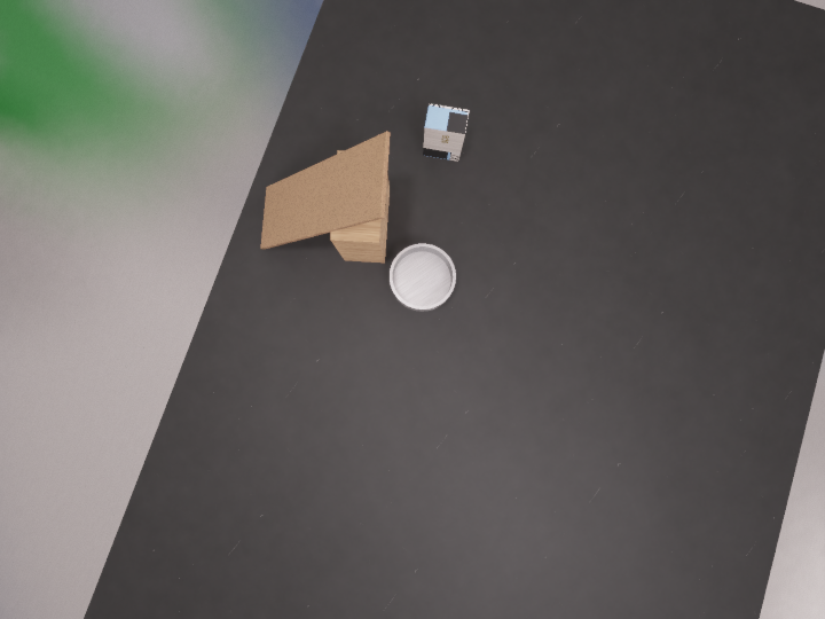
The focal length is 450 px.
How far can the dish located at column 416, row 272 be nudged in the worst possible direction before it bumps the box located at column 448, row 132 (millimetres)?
Approximately 103 mm
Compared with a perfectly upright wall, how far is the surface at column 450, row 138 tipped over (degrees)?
Approximately 0 deg
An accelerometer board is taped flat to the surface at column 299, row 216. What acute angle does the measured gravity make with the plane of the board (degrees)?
Approximately 45 deg
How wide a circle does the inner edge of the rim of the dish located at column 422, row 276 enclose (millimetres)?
Approximately 62 mm
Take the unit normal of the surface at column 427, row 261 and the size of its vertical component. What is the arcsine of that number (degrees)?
Approximately 90 deg
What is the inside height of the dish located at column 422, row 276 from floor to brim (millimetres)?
Approximately 22 mm
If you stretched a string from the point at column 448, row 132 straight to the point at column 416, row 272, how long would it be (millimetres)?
Approximately 143 mm
